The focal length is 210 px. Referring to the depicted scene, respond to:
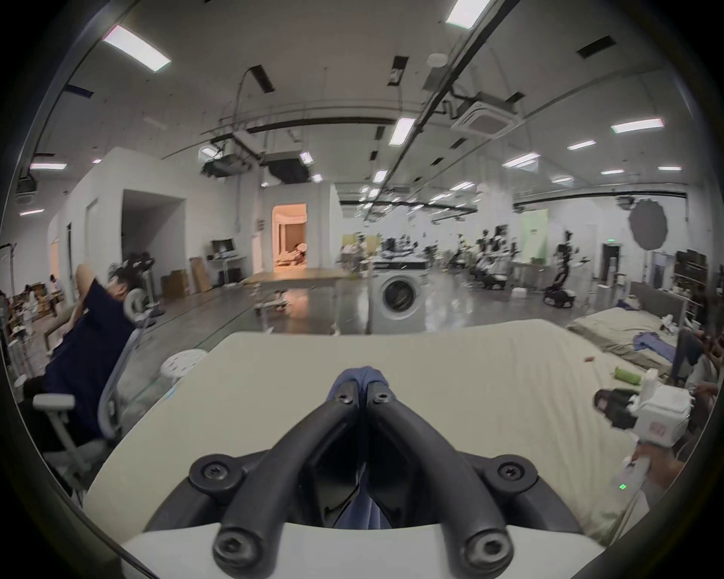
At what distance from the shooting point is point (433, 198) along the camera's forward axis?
8.203m

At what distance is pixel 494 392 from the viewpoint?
1.845 feet

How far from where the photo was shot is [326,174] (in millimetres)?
8631

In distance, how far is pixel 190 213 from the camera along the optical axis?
386.0 cm

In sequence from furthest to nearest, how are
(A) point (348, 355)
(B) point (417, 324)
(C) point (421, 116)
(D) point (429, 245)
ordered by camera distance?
1. (D) point (429, 245)
2. (C) point (421, 116)
3. (B) point (417, 324)
4. (A) point (348, 355)

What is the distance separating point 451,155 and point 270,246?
8.219 metres

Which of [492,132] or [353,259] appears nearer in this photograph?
[492,132]

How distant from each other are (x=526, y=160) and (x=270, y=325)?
21.685 feet

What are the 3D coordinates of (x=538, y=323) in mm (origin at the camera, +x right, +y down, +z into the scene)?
(1138, 218, 1070)

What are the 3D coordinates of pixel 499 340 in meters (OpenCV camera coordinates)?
(0.683, 0.252, 0.906)

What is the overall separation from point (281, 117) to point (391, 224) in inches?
219.45

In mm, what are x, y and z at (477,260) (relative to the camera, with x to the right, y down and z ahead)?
(3413, -881, 5709)

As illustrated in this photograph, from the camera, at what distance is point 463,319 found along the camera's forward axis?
9.310 ft

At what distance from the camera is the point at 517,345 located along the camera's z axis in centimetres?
83.5

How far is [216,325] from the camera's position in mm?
2477

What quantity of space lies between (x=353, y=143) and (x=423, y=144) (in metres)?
2.813

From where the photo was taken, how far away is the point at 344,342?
0.978m

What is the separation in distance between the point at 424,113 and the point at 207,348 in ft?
17.269

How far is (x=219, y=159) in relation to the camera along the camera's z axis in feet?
13.653

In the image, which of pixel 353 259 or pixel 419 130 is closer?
pixel 419 130

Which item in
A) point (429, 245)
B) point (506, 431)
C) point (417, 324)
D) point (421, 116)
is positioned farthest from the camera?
point (429, 245)

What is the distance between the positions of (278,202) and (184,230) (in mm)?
3321

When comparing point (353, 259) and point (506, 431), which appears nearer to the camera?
point (506, 431)
